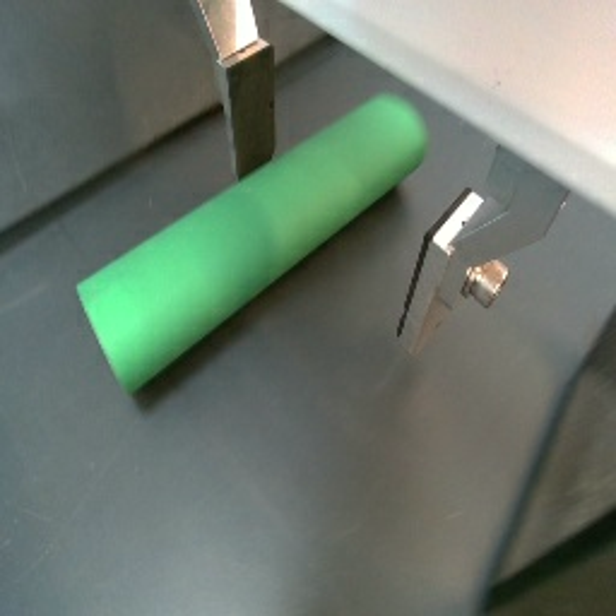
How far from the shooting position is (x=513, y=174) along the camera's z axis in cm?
8.8

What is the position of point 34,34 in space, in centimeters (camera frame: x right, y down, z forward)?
(-12.4, -9.7, 17.5)

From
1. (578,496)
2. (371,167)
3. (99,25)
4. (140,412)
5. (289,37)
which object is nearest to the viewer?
(578,496)

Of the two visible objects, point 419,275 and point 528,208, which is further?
point 419,275

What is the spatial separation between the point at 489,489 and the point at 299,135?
0.166 meters

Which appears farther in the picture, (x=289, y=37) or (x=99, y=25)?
(x=289, y=37)

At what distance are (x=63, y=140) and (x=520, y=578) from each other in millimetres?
220

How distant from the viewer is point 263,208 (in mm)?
144

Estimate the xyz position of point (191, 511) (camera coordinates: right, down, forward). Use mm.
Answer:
(-34, 47, 118)

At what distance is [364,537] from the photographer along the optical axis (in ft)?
0.373

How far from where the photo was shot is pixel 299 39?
0.837ft

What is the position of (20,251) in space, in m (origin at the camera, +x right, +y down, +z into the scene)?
(-0.130, -0.021, 0.173)

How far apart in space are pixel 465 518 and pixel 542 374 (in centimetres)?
5.6

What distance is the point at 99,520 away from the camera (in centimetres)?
11.6

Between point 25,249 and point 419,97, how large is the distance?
23.1 cm

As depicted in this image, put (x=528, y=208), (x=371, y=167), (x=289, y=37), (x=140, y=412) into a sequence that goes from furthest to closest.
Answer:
(x=289, y=37)
(x=371, y=167)
(x=140, y=412)
(x=528, y=208)

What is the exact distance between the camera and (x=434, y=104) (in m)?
0.237

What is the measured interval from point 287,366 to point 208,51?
0.159 m

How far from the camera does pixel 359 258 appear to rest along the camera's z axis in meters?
0.171

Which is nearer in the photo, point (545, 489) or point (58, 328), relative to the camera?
point (545, 489)

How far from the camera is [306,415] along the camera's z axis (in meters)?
0.133

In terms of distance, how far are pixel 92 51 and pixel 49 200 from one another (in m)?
0.061

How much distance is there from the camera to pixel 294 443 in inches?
5.05
